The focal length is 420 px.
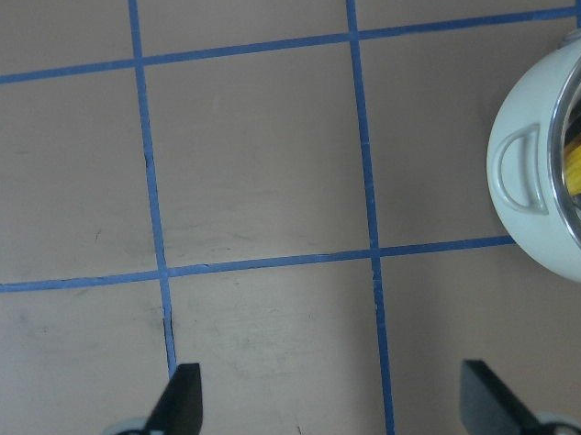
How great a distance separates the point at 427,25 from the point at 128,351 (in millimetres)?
490

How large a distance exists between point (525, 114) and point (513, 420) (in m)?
0.327

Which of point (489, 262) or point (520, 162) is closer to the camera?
point (520, 162)

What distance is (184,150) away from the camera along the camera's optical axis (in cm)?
47.3

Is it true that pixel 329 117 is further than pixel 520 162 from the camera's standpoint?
Yes

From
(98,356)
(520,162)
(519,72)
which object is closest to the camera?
(520,162)

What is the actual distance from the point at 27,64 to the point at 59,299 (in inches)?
10.54

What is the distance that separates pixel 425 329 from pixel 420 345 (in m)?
0.018

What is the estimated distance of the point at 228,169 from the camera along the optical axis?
47.1 centimetres

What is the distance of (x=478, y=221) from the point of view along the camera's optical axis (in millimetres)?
460

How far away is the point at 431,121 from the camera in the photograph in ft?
1.501

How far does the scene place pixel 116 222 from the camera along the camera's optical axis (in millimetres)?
480

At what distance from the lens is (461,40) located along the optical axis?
1.484ft

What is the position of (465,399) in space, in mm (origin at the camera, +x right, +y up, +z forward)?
(58, -61, 140)

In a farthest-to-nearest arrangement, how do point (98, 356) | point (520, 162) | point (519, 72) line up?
point (98, 356) → point (519, 72) → point (520, 162)

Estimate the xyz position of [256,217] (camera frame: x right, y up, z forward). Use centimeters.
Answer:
(-3.8, -0.1, 47.2)

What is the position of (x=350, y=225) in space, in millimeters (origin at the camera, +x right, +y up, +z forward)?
(66, -9, 467)

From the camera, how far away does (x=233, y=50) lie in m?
0.465

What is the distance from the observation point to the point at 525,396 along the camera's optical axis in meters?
0.465

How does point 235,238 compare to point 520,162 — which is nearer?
point 520,162

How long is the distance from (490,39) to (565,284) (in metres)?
0.278

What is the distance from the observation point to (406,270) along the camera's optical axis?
0.466 m

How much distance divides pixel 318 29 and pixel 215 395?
422mm
